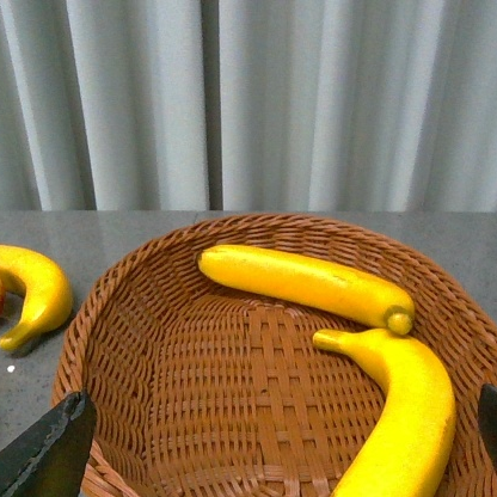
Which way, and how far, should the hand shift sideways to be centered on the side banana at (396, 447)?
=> right: 7.2 centimetres
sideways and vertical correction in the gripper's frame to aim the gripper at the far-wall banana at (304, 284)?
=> right: 4.7 centimetres, down: 11.6 centimetres
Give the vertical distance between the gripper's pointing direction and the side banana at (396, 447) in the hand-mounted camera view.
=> down: 11.5 centimetres
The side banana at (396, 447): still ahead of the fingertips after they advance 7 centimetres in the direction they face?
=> yep
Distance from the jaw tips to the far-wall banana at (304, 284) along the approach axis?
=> around 25.8 centimetres
